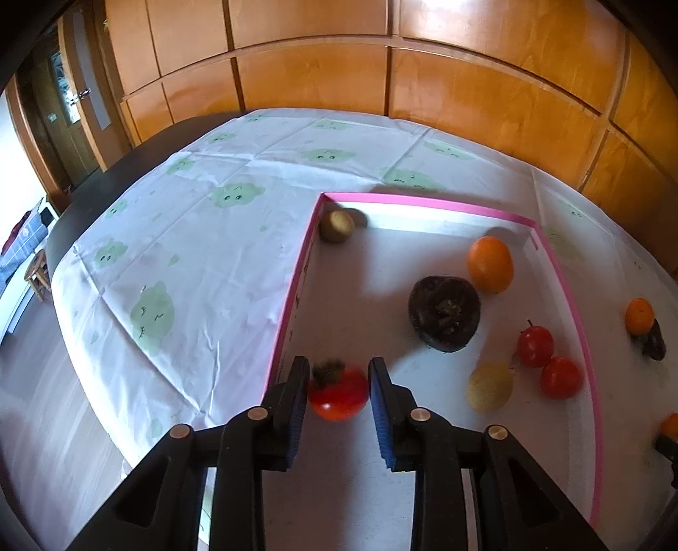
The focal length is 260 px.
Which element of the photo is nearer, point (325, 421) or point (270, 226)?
point (325, 421)

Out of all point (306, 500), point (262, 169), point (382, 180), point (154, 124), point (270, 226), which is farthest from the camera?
point (154, 124)

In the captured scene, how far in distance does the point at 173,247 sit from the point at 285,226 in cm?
11.0

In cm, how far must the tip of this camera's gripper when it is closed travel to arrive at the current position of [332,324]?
2.9

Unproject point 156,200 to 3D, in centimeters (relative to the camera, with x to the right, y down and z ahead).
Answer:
(-23.5, -12.3, 26.3)

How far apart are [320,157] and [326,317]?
216 mm

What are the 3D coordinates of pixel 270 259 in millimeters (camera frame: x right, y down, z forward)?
(-50, -27, 191)

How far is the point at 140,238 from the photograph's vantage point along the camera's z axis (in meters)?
0.22

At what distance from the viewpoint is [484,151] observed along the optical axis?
0.31 m

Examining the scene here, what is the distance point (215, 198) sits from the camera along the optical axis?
0.25 meters

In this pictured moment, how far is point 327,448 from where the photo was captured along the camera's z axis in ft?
0.37

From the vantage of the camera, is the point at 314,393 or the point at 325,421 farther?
the point at 325,421

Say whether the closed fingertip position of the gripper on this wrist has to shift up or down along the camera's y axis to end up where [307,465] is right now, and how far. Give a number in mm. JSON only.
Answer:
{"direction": "down", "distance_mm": 49}

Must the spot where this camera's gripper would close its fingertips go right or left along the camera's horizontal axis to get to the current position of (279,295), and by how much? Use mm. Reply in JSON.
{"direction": "left", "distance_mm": 38}

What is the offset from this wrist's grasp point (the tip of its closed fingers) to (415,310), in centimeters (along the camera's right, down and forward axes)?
(4.3, -2.6, 0.6)

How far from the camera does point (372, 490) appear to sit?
10.0 centimetres

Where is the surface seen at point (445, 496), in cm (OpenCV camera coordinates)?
(2.5, 4.6, 4.3)

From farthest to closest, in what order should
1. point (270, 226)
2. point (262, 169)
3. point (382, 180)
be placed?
point (262, 169) → point (382, 180) → point (270, 226)

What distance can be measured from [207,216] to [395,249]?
18.2cm

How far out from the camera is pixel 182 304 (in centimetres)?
16.9

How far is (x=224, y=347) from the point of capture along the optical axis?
149mm

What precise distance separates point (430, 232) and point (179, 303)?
0.20 m

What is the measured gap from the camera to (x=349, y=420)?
0.399ft

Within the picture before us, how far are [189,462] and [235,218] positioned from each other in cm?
21.5

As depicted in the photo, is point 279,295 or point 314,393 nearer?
point 314,393

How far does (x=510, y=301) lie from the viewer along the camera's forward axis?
0.517ft

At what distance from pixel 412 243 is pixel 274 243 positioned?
10.7 cm
